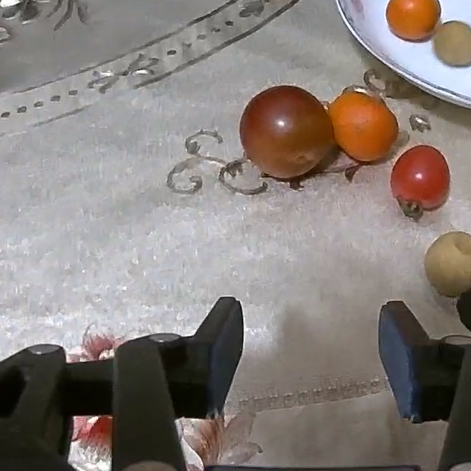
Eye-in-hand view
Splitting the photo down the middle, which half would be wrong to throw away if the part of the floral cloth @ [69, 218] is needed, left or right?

left

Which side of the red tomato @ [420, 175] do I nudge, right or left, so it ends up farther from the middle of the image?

left

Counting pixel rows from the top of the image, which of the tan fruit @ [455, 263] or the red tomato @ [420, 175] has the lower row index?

the red tomato

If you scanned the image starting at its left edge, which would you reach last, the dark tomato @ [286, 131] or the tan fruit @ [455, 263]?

the tan fruit

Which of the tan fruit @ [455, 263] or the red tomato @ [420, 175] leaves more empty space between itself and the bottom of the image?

the red tomato

